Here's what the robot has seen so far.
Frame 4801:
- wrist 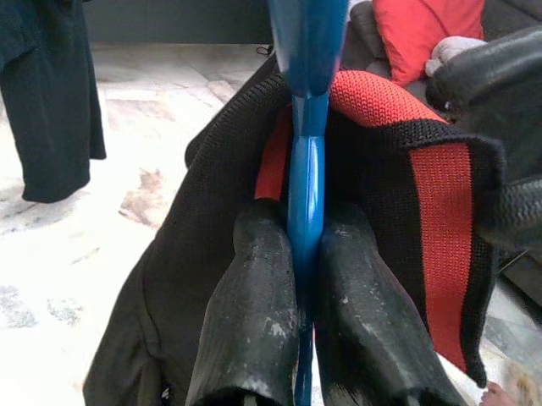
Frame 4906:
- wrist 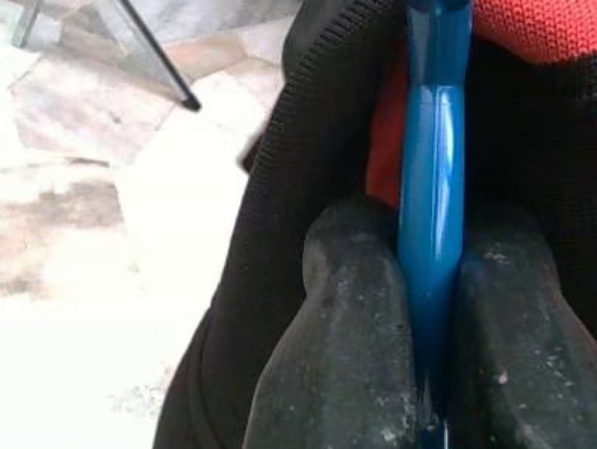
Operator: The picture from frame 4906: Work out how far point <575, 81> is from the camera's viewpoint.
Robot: 7.6cm
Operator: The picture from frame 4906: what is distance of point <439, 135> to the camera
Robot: 7.4cm
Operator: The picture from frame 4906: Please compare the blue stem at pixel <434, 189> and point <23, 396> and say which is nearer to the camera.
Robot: the blue stem at pixel <434, 189>
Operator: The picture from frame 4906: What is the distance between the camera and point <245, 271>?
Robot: 12.3cm
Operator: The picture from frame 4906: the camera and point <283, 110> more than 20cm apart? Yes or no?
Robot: no
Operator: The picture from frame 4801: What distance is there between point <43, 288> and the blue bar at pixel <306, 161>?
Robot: 88.8cm
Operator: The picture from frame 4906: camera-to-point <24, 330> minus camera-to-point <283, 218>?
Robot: 79.1cm
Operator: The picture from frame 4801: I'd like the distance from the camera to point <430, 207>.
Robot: 9.1cm
